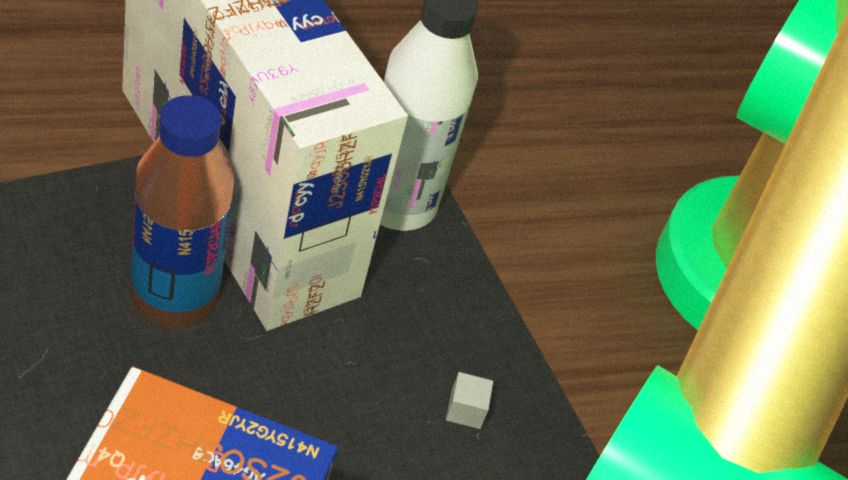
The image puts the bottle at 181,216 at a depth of 72.3 centimetres.
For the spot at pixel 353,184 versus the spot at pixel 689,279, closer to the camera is the spot at pixel 353,184.
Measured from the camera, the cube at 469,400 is 78.1 centimetres away.
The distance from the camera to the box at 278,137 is 70.8 centimetres.
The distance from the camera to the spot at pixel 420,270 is 85.8 centimetres.
